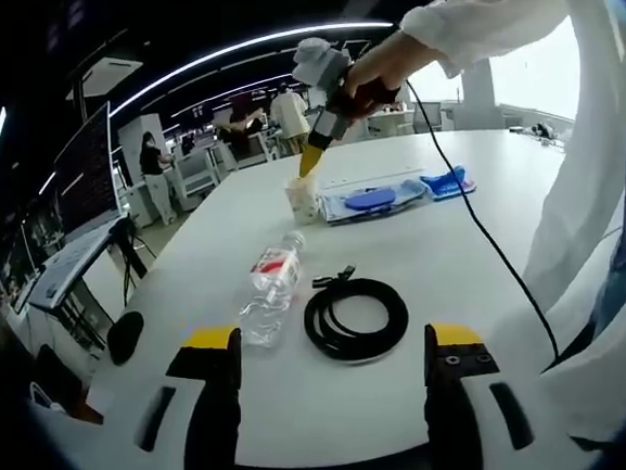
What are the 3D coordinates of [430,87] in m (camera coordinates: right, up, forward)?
(1.990, 2.580, 2.990)

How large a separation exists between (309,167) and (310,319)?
0.18m

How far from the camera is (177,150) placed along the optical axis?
270.5cm

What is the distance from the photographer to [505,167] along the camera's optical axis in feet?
1.61

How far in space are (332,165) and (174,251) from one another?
23.02 inches

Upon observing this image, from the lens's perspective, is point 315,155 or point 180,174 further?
point 180,174

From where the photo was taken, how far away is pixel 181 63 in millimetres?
2961

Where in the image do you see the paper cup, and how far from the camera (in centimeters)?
[302,201], 41.7 centimeters

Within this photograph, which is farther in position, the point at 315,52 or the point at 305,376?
the point at 315,52

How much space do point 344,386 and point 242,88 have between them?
6.27 m

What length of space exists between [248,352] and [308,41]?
15.30 inches

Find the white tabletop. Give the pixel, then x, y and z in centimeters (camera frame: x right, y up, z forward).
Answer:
(488,198), at (36.6, 7.5, 37.1)

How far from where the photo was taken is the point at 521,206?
1.027 feet

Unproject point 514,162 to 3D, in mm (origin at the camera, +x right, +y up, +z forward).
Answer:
(672, 242, 514)

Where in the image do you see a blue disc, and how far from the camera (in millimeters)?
(372, 201), 439 millimeters

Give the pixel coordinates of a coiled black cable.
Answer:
(357, 319)

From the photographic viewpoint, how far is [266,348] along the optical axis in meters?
0.22

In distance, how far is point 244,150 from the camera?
96.27 inches

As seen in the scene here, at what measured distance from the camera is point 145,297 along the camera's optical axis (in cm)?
34.8

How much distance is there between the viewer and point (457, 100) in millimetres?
2430

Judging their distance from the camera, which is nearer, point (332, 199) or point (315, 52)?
point (315, 52)

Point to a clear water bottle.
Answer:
[272,291]
